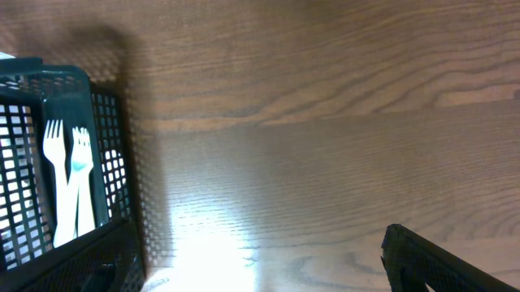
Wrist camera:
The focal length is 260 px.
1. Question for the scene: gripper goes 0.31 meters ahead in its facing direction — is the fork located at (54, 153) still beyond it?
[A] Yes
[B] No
B
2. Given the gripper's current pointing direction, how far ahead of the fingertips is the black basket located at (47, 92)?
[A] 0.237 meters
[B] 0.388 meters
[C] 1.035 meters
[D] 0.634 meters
A
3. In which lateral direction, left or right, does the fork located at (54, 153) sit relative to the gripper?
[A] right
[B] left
B
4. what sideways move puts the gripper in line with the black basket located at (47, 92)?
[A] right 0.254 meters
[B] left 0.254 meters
B
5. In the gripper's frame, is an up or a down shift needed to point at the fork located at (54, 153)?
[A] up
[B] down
B
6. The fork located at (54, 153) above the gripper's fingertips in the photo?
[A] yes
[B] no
A
